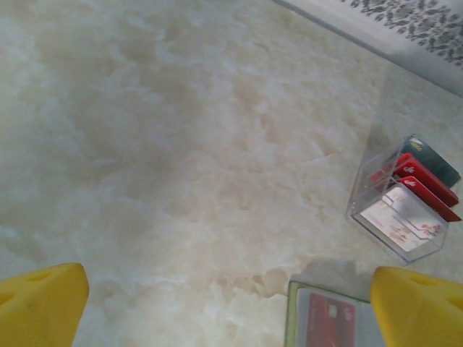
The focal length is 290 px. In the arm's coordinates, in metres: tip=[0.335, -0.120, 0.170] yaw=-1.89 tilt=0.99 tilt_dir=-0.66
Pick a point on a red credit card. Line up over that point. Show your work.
Red credit card: pixel (414, 184)
Spot straight below the gripper: (136, 297)
Gap right in the image ≈ 0.277 m
Gap up in the image ≈ 0.122 m
Image right, in the arm's axes = (cos(yaw), sin(yaw)) = (cos(-1.89), sin(-1.89)) = (-0.314, -0.949)
Image up, in the arm's axes = (-sin(yaw), cos(yaw)) = (0.949, -0.314)
Move = gap right × image right + gap up × image up = 0.277 × (-0.314, -0.949) + 0.122 × (0.949, -0.314) = (0.029, -0.301) m
Goal = tip + move = (0.335, -0.120) + (0.029, -0.301) = (0.364, -0.421) m
Distance to move = √(0.029² + (-0.301)²) = 0.302 m
Lined up to begin with (within 0.02 m)? 0.302 ≥ 0.02, so no
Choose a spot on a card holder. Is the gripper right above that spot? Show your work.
Card holder: pixel (399, 220)
Spot straight below the gripper: (136, 297)
Gap right in the image ≈ 0.287 m
Gap up in the image ≈ 0.091 m
Image right, in the arm's axes = (cos(yaw), sin(yaw)) = (cos(-1.89), sin(-1.89)) = (-0.314, -0.949)
Image up, in the arm's axes = (-sin(yaw), cos(yaw)) = (0.949, -0.314)
Move = gap right × image right + gap up × image up = 0.287 × (-0.314, -0.949) + 0.091 × (0.949, -0.314) = (-0.004, -0.301) m
Goal = tip + move = (0.335, -0.120) + (-0.004, -0.301) = (0.331, -0.421) m
Distance to move = √((-0.004)² + (-0.301)²) = 0.301 m
Lined up (within 0.02 m)? 0.301 ≥ 0.02, so no
